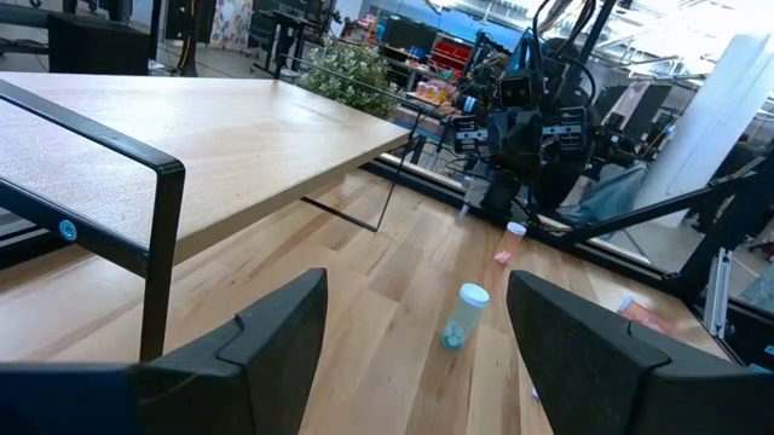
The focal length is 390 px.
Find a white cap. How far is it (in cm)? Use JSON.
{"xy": [474, 295], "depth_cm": 35.0}
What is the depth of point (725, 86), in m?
3.417
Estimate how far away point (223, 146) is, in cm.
24.1
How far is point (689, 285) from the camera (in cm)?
67.9
